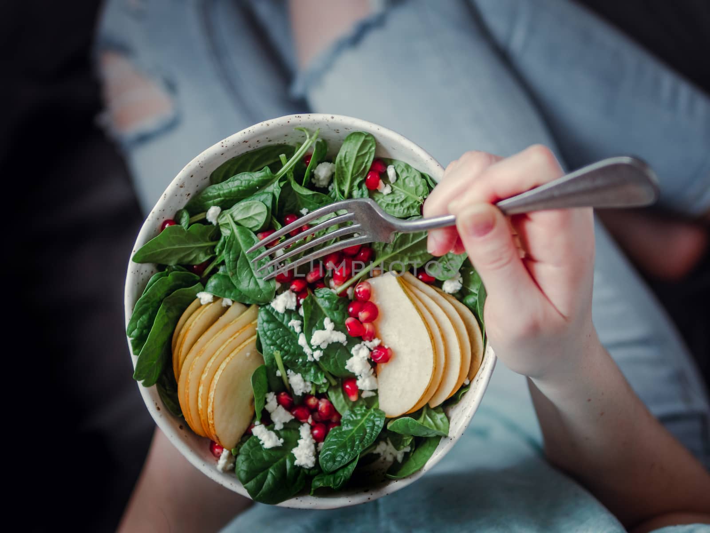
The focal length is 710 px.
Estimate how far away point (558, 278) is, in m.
0.309
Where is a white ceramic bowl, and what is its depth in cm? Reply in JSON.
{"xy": [196, 184], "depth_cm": 35.9}
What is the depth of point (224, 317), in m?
0.371
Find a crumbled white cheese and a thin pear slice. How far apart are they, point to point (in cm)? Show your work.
Crumbled white cheese: pixel (305, 448), depth ≈ 37.0 cm
Thin pear slice: pixel (403, 346), depth ≈ 37.5 cm
Gap in the image plane ≈ 7.4 cm
Depth gap = 37.5 - 37.0 = 0.5 cm
Distance = √(gap in the image plane² + depth gap²) = √(7.4² + 0.5²) = 7.4 cm
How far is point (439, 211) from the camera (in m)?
0.323
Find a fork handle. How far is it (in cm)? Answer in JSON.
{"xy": [574, 192], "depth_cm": 28.0}
